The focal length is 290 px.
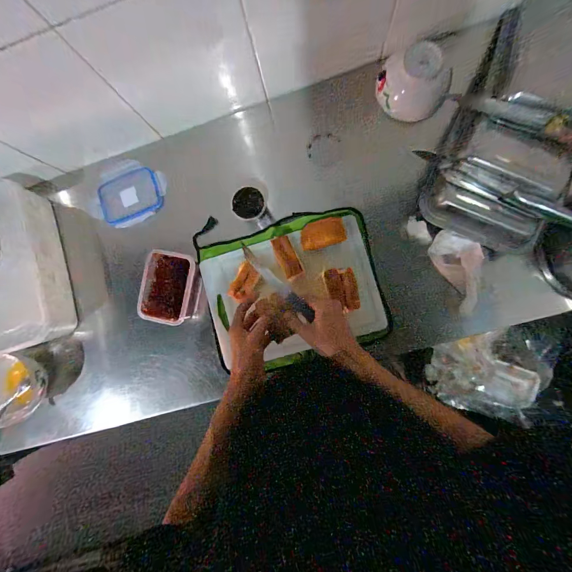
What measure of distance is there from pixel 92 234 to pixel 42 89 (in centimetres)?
29.2

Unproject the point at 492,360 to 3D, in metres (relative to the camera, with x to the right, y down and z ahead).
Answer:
(0.640, 0.231, 0.915)

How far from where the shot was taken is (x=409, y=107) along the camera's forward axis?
595 mm

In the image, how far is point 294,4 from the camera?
69.9cm

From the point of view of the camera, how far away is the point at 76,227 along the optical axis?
69.9 cm

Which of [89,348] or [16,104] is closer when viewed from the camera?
[16,104]

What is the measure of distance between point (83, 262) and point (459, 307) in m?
0.844

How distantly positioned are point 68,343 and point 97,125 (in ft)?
1.653

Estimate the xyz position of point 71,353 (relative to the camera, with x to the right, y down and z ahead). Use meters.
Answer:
(-0.520, 0.163, 0.713)

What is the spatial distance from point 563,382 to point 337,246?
0.831m

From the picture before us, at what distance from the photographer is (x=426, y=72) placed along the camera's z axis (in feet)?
1.814

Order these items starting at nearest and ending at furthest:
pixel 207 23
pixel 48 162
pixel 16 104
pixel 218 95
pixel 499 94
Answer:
pixel 499 94 < pixel 16 104 < pixel 48 162 < pixel 207 23 < pixel 218 95

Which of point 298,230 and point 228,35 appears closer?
point 298,230

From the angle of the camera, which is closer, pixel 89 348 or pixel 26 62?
pixel 26 62

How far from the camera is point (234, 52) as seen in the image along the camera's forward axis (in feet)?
2.531

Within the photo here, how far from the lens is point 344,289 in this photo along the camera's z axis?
0.548 m

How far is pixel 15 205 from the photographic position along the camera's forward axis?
616 mm

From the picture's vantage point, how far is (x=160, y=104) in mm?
818

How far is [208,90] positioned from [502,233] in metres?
0.811

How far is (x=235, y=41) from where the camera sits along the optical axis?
29.70 inches

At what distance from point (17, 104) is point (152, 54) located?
0.339 metres

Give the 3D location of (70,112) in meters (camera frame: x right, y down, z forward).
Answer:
(-0.453, -0.365, 0.619)

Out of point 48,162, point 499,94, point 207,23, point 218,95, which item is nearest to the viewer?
point 499,94
